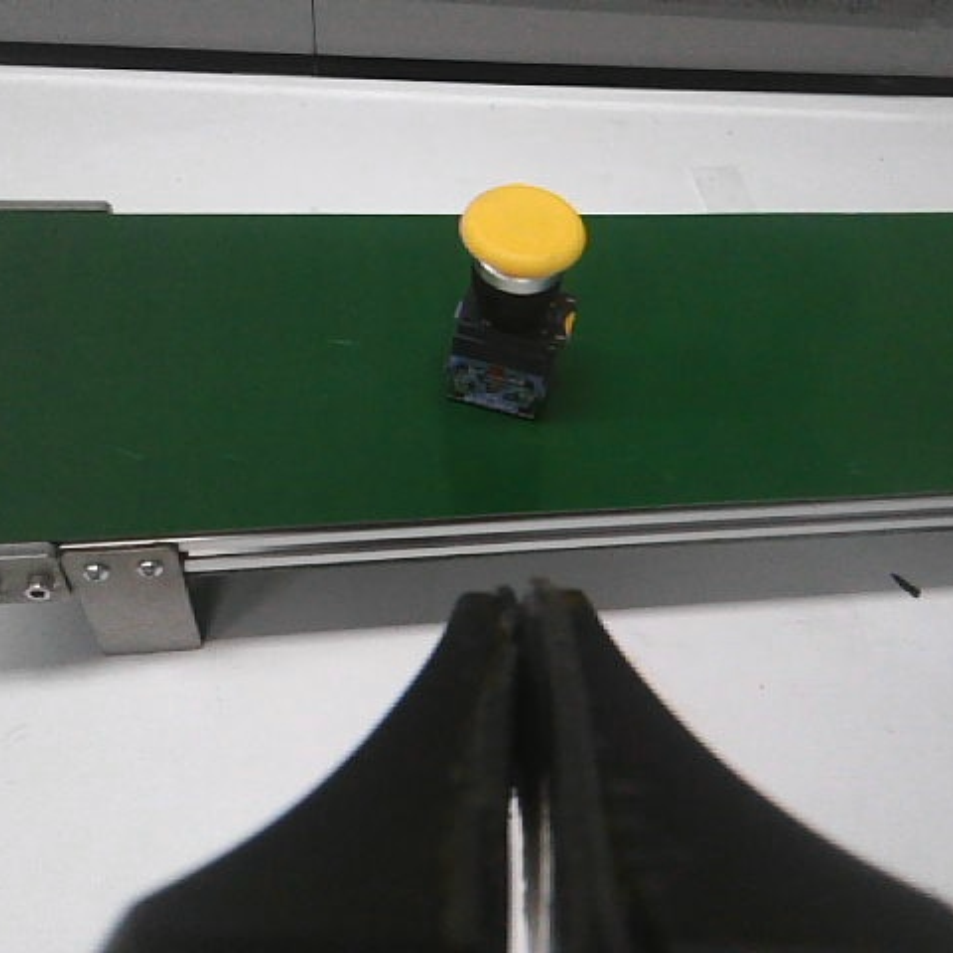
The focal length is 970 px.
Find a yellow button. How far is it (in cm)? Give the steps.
Pixel: (521, 229)
Edges: (461, 231), (584, 231)
Apparent size = 584 - 461 = 123 px
True size ~ 3.6 cm
Depth = focal length * true size / apparent size = 970 * 3.6 / 123 = 28.4 cm
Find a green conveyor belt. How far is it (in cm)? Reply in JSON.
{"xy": [102, 376], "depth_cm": 33.2}
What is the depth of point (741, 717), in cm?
35.9
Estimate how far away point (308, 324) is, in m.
0.359
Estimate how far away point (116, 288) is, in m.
0.358
